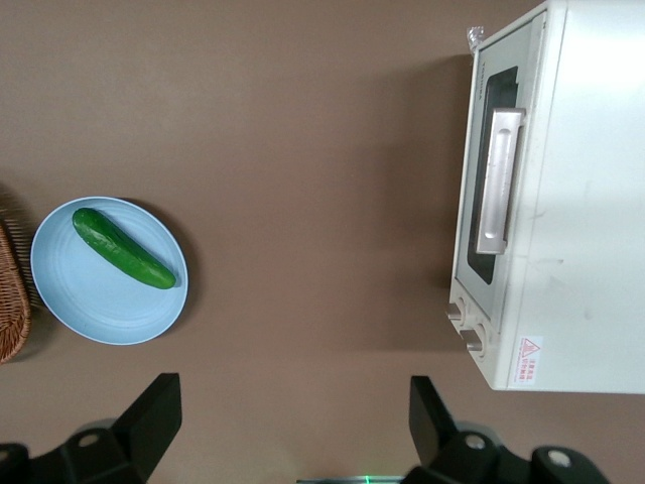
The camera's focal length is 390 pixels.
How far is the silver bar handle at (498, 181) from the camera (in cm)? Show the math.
Actual size ≈ 13.3 cm
Edges: (488, 253), (509, 108)
Size in pixels = √((509 - 488)² + (253 - 108)²) = 147 px
Depth = focal length · actual size / size in pixels = 390 · 13.3 / 147 = 35.3 cm
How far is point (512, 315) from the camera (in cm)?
37.1
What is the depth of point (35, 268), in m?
0.560
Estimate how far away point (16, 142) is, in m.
0.532
